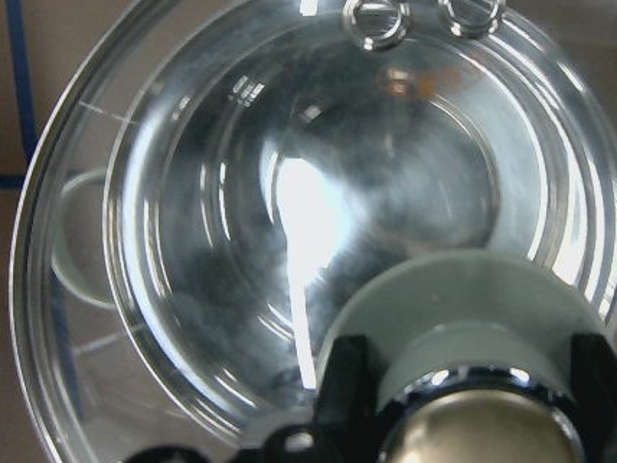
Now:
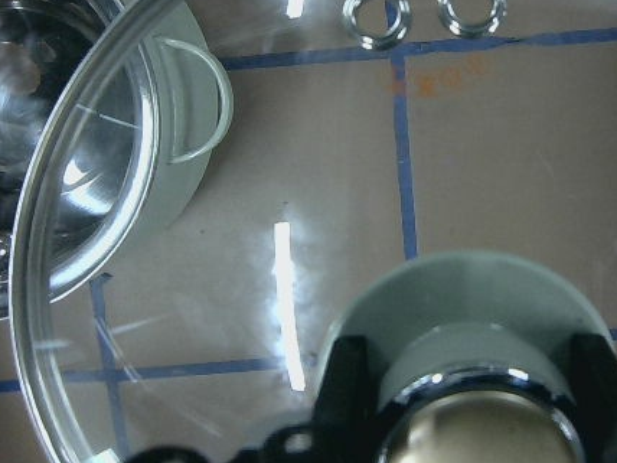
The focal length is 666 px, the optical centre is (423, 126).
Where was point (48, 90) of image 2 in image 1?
hidden
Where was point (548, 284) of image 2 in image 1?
moved
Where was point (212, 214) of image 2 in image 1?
hidden
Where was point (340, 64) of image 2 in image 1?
out of view
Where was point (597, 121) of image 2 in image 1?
out of view
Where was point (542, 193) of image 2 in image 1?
out of view
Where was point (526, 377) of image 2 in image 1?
moved
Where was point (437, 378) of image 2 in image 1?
moved
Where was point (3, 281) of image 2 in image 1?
hidden
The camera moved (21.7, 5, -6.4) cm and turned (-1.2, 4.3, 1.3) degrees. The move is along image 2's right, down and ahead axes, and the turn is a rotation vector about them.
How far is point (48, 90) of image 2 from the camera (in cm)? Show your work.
Same point in image 1: hidden, so can't triangulate
Depth: about 44.9 cm
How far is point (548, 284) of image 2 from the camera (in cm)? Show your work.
Same point in image 1: it moved, so can't triangulate
Depth: about 14.8 cm
